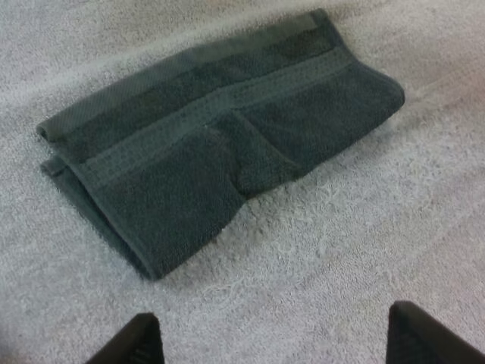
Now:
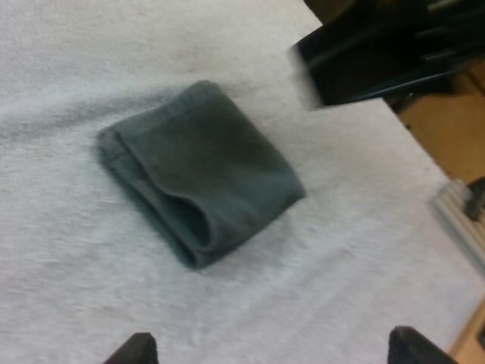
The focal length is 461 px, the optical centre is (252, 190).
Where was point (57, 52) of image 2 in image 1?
out of view
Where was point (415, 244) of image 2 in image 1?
out of view
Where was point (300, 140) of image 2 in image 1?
[433, 55]
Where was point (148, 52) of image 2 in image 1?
out of view
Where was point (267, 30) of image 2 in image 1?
out of view
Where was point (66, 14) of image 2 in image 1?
out of view
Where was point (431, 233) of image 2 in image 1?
out of view
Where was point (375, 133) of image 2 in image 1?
out of view
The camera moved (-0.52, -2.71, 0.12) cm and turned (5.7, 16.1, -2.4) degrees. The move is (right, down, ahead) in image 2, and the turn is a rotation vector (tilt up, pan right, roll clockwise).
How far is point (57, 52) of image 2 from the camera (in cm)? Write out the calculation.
Same point in image 1: out of view, so can't triangulate
Depth ≈ 39.9 cm
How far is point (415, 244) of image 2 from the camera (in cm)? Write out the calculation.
Same point in image 1: out of view, so can't triangulate
Depth ≈ 52.2 cm
